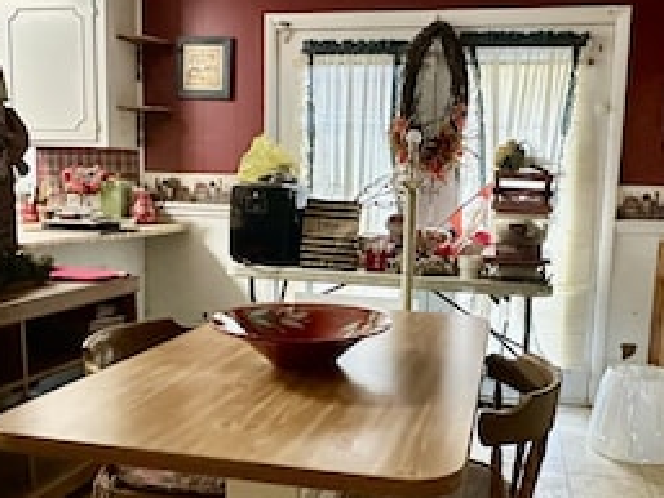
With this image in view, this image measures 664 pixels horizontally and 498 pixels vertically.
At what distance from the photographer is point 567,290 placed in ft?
11.7

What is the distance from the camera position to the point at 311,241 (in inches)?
130

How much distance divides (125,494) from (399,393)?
727 millimetres

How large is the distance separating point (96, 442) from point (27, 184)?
3.58 meters

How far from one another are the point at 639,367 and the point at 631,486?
563mm

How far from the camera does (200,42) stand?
405cm

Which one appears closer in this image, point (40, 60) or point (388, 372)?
point (388, 372)

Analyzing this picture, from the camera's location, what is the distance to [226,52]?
4.01 m

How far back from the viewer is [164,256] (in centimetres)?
422

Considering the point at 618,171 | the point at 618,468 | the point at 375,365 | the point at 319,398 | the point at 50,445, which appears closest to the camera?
the point at 50,445

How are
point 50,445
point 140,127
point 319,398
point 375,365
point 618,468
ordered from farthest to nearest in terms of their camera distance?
point 140,127
point 618,468
point 375,365
point 319,398
point 50,445

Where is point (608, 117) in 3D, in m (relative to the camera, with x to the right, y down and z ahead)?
(1.50, -0.70, 3.50)

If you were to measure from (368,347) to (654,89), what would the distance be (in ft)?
8.52

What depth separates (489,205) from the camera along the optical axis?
354 centimetres

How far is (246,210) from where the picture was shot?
3.37 meters

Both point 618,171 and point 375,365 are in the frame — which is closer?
point 375,365

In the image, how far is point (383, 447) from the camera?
1.02 m

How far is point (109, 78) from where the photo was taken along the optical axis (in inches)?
154

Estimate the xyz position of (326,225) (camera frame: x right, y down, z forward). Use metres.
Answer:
(-0.01, -0.10, 3.30)

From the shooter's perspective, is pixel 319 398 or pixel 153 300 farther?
pixel 153 300

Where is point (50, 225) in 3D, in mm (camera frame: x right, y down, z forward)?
(-1453, -109, 3599)

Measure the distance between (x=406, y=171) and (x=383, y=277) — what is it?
0.56 meters

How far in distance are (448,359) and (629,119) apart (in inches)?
97.9
